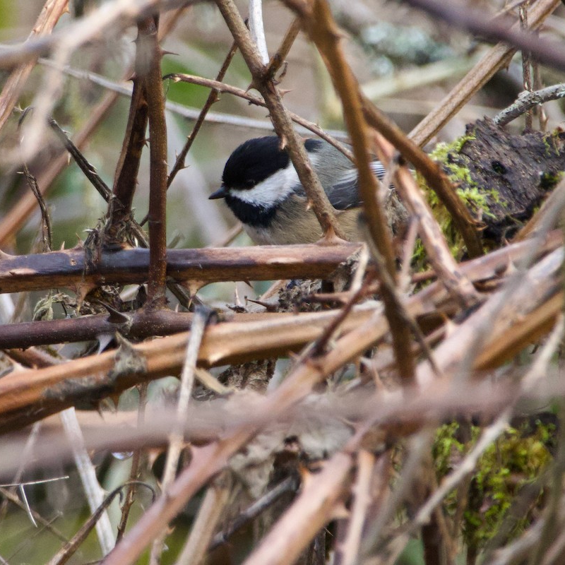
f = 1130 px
The bird seen at (287, 198) lies at roughly 483 millimeters from the camera.
Comparing the point at (379, 431) with the point at (268, 228), the object at greater depth is the point at (268, 228).
The distance from the camera to the point at (97, 366) is 287 millimeters.
The camera is separated from the point at (275, 195) by 484 millimeters.
